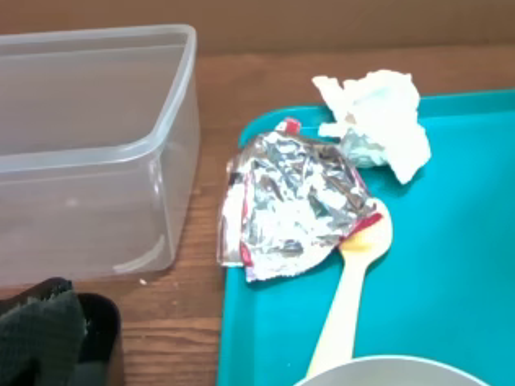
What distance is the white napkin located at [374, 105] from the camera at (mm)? Estimated at 386 mm.
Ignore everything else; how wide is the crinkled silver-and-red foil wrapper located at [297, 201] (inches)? Probably around 3.7 in.
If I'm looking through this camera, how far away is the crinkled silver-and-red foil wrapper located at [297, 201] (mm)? Around 317 mm.
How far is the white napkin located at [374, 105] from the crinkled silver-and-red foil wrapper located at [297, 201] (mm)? Estimated: 104 mm.
